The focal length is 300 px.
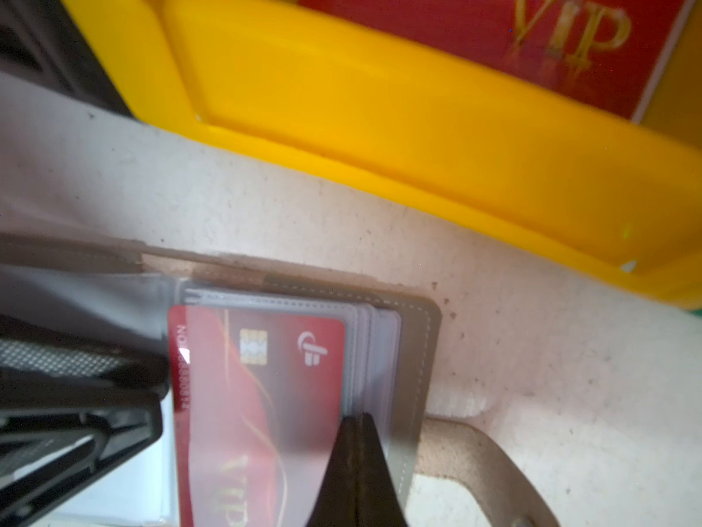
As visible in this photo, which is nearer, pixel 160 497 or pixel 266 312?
pixel 266 312

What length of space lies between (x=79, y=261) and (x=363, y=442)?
0.107 metres

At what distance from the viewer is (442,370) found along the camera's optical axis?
0.329ft

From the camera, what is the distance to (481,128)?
0.150 ft

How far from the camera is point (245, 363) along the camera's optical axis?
0.311ft

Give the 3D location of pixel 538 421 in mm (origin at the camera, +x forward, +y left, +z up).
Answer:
(100, -65, -51)

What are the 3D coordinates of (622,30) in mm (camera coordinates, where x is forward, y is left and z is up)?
(66, -63, 50)

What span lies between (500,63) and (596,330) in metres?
0.081

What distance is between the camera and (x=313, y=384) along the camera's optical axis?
9.6 centimetres

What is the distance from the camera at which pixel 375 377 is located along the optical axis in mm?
95

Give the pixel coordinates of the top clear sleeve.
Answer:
(377, 328)

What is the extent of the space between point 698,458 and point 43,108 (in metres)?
0.240

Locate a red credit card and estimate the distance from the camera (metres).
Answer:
(245, 388), 0.096 metres

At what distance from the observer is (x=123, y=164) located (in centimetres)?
9.6

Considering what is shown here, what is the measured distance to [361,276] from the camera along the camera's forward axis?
0.317 feet

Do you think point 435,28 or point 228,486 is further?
point 228,486

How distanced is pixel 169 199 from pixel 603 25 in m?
0.125

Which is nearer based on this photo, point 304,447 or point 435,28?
point 435,28

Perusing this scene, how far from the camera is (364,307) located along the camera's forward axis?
0.092 metres
